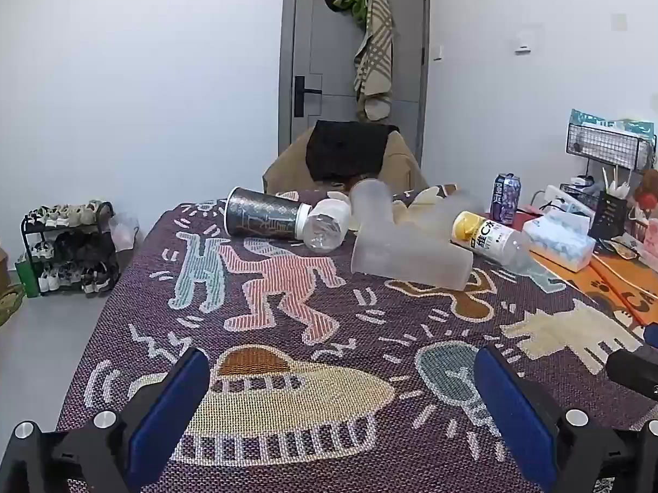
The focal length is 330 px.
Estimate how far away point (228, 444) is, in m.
0.21
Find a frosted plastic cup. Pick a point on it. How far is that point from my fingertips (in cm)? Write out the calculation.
Where the fingertips would meet: pixel (339, 343), depth ≈ 13.1 cm
Frosted plastic cup: pixel (401, 252), depth ≈ 42.5 cm
Ahead = object depth - fingertip depth = 42.5 - 13.1 = 29.4 cm
Right of the fingertips ≈ 8.0 cm
Down from the fingertips ≈ -4.0 cm
Straight-line distance = √(ahead² + right² + down²) = √(29.4² + 8.0² + (-4.0)²) = 30.7 cm
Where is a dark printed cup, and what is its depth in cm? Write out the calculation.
Position in the image: (254, 213)
Opposite edges: (225, 209), (302, 228)
Apparent size = √((302 - 225)² + (228 - 209)²) = 79 px
True size ≈ 13.2 cm
Depth = focal length × true size / apparent size = 330 × 13.2 / 79 = 55.1 cm
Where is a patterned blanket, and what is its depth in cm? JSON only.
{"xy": [341, 435], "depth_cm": 23.0}
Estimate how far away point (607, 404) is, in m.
0.23
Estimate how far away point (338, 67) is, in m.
1.68
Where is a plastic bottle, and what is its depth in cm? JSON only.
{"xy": [492, 240], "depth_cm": 49.4}
